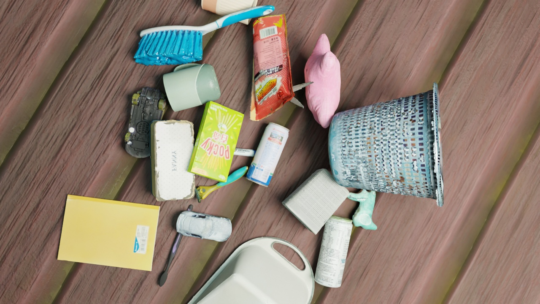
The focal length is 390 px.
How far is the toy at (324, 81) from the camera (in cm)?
81.2
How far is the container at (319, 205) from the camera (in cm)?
82.8
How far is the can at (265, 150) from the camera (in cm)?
84.6
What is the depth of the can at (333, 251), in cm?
83.8
